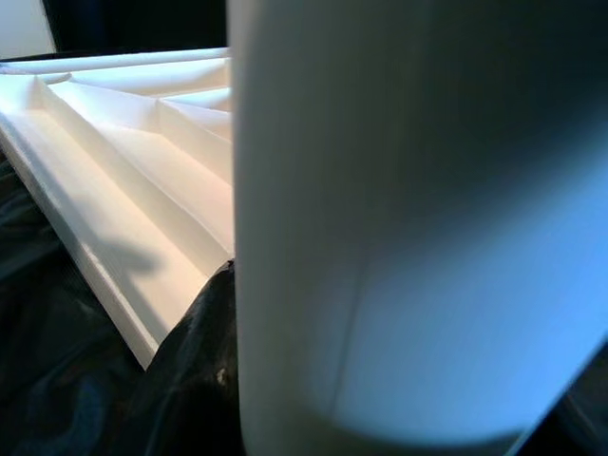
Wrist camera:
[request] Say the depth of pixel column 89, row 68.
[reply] About 37.3 cm
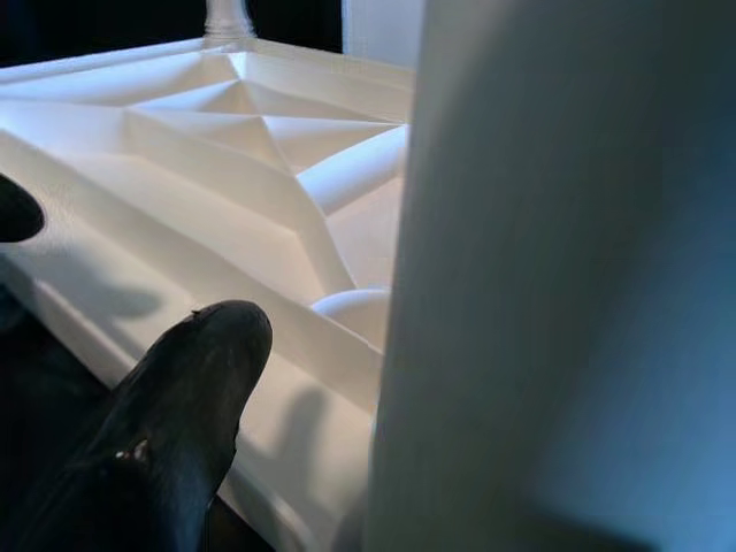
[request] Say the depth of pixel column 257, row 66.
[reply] About 40.8 cm
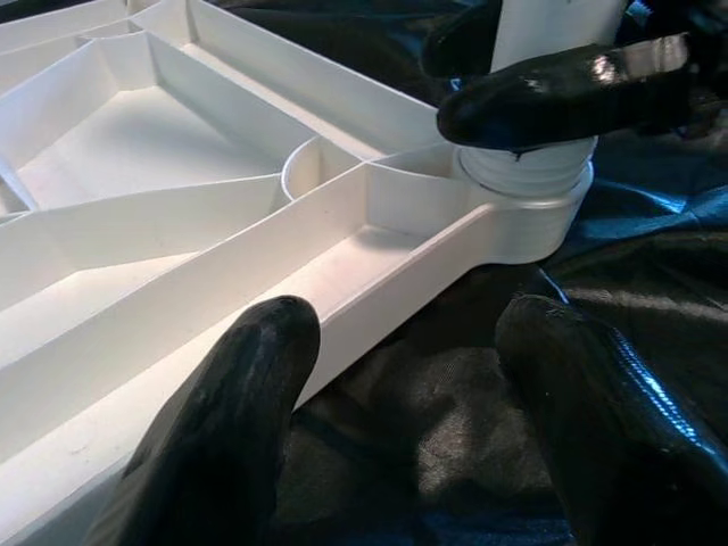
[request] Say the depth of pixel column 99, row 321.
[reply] About 13.9 cm
